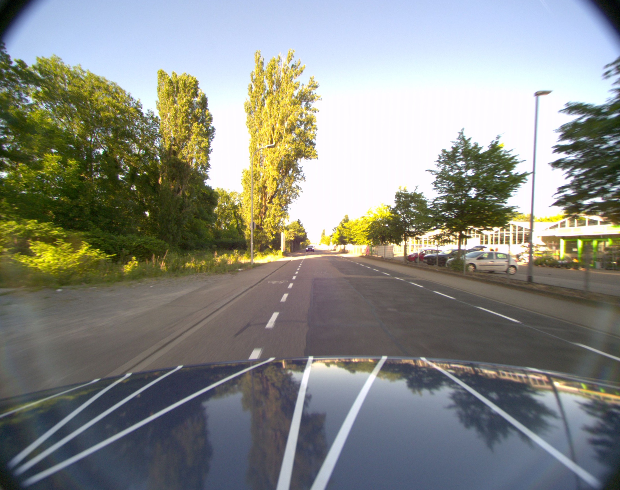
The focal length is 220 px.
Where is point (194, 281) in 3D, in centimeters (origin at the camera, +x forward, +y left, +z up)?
(1033, 552, -160)

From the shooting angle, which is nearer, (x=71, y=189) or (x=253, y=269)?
(x=253, y=269)

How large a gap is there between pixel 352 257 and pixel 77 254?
29.4 meters

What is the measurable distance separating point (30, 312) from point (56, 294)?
7.13ft

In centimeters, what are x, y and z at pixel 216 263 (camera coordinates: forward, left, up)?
(1513, 655, -110)

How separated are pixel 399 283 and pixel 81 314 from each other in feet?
34.9

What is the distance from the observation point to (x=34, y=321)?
15.9ft

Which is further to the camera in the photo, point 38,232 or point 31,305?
point 38,232

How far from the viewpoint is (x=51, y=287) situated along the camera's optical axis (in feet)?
26.1

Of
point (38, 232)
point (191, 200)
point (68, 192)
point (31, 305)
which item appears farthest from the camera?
point (191, 200)

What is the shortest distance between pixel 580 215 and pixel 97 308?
48.8ft

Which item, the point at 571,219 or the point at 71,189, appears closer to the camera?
the point at 571,219

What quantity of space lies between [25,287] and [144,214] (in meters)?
33.9

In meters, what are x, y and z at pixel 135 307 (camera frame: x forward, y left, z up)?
(6.06, 4.89, -1.66)

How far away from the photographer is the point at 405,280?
11.1m

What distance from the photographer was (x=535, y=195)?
339 inches

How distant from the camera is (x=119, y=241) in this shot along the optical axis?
21132mm

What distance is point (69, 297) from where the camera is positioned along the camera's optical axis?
7005 mm

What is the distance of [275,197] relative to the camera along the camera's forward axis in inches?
1228

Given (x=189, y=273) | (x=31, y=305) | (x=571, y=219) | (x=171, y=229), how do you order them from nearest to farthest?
(x=31, y=305) < (x=571, y=219) < (x=189, y=273) < (x=171, y=229)

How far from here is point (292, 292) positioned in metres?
8.00

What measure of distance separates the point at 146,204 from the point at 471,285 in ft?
145

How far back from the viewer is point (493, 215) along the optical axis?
36.7ft
